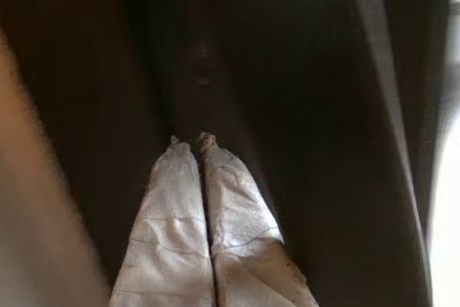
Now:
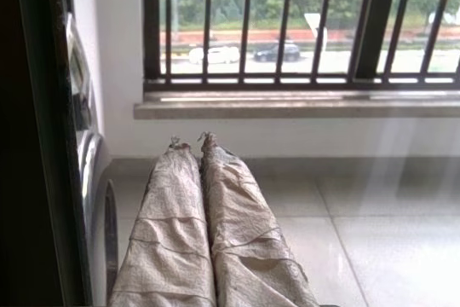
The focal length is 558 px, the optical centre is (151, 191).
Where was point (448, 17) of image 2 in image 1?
out of view
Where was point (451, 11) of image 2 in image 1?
out of view
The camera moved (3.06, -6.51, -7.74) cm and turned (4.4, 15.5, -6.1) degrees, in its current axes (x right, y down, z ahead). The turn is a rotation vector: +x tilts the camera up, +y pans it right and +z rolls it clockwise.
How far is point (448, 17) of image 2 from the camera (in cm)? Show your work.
Match in image 1: out of view, so can't triangulate
Depth by eye ≈ 174.9 cm
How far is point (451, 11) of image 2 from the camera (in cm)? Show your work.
Match in image 1: out of view, so can't triangulate
Depth by eye ≈ 173.5 cm
